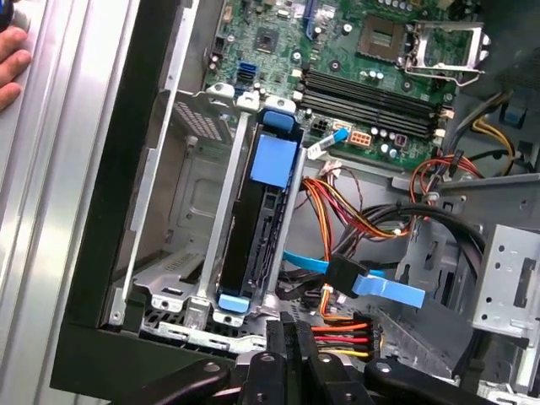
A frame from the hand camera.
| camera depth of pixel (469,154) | 13.6 inches |
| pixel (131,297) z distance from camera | 6.8 inches |
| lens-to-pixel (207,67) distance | 12.7 inches |
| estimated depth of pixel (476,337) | 8.1 inches |
